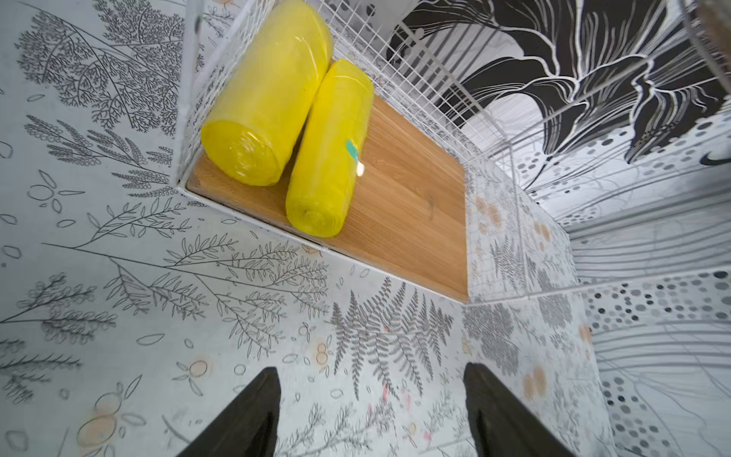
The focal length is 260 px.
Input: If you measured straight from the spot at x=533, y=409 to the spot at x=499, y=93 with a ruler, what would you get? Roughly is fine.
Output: 44 centimeters
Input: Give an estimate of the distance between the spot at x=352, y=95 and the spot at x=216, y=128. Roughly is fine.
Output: 11 centimeters
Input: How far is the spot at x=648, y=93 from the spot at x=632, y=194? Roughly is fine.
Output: 26 centimeters
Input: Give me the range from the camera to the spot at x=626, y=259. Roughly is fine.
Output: 60 centimeters
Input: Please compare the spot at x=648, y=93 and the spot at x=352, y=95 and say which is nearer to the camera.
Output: The spot at x=352, y=95
